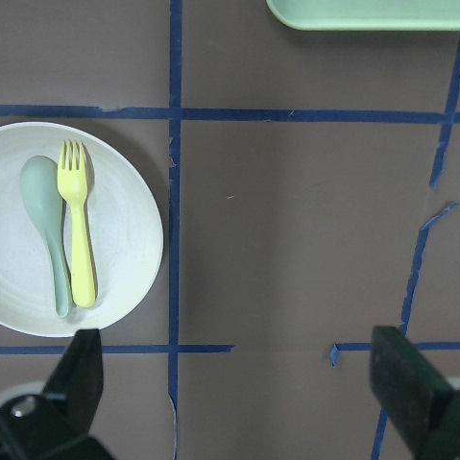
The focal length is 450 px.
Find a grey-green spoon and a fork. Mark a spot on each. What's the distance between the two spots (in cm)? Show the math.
Grey-green spoon: pixel (44, 204), depth ≈ 39.1 cm
Fork: pixel (72, 162), depth ≈ 38.1 cm
Gap in the image plane ≈ 4.4 cm
Depth gap = 39.1 - 38.1 = 1.0 cm
Distance = √(gap in the image plane² + depth gap²) = √(4.4² + 1.0²) = 4.5 cm
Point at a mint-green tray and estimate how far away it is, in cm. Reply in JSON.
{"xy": [311, 14], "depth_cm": 36.0}
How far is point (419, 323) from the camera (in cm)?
46.6
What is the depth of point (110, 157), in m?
0.381
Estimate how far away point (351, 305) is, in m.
0.456
